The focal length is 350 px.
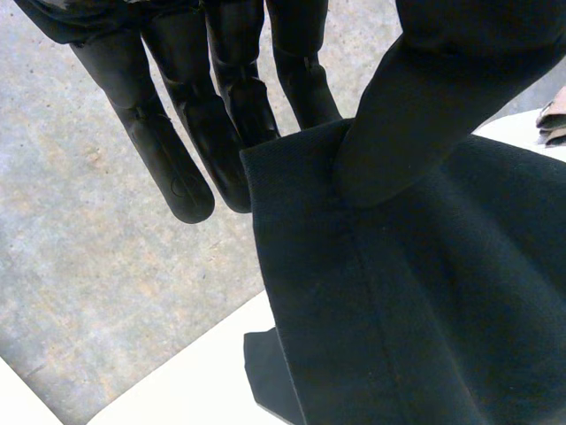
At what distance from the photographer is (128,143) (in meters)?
0.660

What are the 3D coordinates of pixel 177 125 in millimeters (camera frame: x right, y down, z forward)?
(-211, -179, 687)

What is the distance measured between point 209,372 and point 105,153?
17.22 inches

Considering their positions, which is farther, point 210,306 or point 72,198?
point 210,306

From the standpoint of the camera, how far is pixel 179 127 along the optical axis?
0.688 m

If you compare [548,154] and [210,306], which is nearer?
[548,154]

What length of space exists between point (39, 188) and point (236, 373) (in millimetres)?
475

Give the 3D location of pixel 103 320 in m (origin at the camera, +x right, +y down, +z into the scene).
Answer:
(-0.347, 0.201, 0.661)

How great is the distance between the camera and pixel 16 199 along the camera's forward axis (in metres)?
0.606

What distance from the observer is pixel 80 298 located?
0.647m

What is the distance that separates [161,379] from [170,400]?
95 mm

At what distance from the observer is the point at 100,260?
65.5 cm

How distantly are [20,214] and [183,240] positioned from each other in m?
0.284

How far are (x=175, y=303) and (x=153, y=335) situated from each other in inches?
2.95

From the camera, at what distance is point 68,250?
636 millimetres

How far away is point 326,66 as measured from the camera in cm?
78.5

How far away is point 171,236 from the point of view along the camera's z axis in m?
0.694

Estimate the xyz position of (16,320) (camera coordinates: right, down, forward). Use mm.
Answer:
(-479, 187, 615)

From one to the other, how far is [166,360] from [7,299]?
305mm

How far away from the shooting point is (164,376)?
2.134 feet
